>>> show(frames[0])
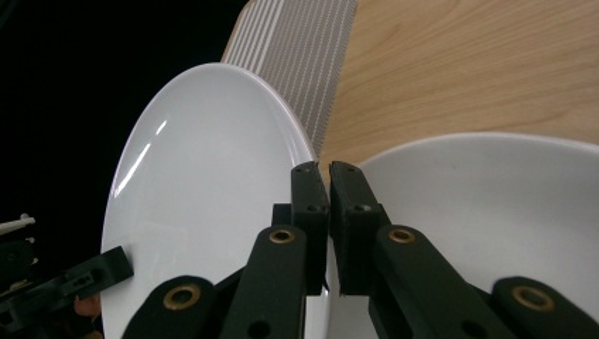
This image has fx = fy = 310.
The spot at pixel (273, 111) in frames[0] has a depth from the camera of 0.123 metres.
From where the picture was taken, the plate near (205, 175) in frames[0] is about 0.178 metres away.
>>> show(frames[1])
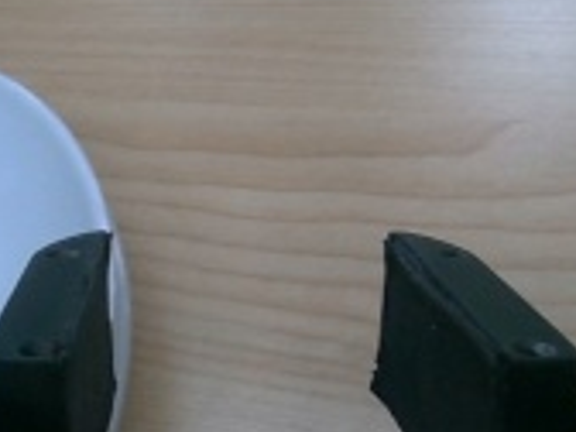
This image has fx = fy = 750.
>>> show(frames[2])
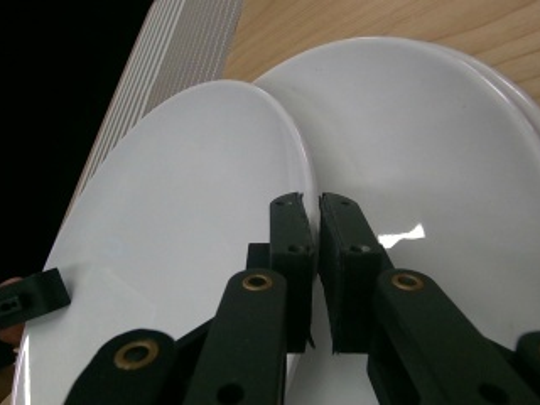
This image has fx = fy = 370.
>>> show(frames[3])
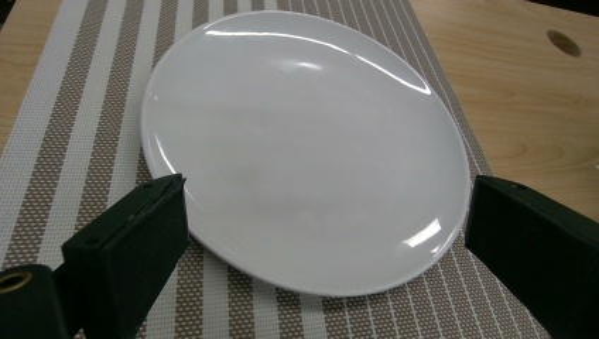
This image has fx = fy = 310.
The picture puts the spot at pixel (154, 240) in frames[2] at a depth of 0.195 metres.
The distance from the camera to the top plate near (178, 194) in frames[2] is 0.190 metres.
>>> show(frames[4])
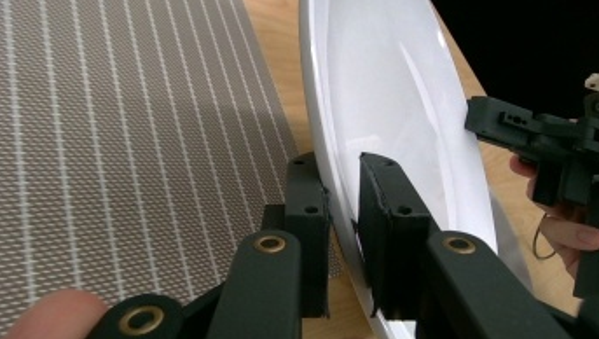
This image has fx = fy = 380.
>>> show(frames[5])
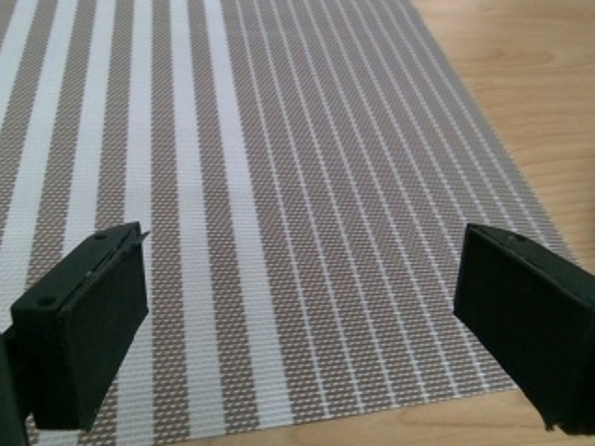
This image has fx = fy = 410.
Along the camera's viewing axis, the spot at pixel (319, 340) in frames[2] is 0.092 metres out.
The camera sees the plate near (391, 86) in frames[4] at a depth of 0.184 metres.
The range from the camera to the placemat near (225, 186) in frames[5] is 0.183 metres.
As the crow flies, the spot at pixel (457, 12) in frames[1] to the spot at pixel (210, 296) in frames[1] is 0.117 metres.
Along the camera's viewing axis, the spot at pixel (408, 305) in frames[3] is 0.162 metres out.
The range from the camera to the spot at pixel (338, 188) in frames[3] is 0.186 metres.
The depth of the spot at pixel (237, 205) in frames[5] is 0.179 metres.
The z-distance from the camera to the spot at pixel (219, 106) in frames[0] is 0.170 metres.
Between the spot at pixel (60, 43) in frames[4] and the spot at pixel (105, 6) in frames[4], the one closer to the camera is the spot at pixel (60, 43) in frames[4].
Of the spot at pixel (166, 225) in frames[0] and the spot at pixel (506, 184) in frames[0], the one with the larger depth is the spot at pixel (166, 225) in frames[0].
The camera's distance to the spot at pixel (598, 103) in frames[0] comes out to 0.117 metres.
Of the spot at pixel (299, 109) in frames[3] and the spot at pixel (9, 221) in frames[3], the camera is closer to the spot at pixel (9, 221) in frames[3].
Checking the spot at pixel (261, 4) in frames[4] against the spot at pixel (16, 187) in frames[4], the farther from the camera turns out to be the spot at pixel (261, 4) in frames[4].
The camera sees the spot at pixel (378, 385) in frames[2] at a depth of 0.068 metres.
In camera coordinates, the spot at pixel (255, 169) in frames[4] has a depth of 0.204 metres.
